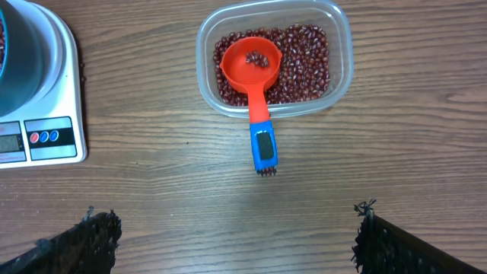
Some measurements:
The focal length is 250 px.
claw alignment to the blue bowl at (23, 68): Left: 237 mm / up: 28 mm.
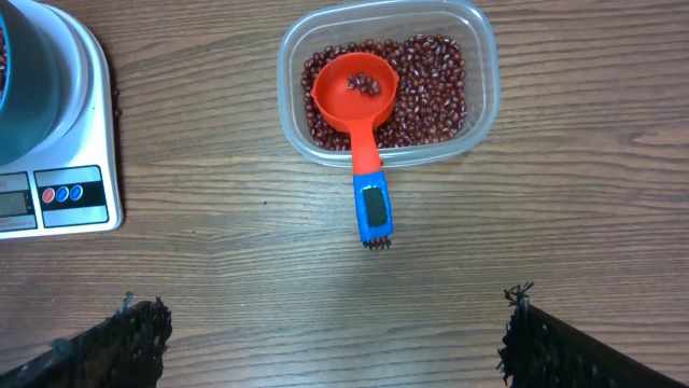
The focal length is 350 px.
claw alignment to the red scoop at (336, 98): Left: 6 mm / up: 21 mm.
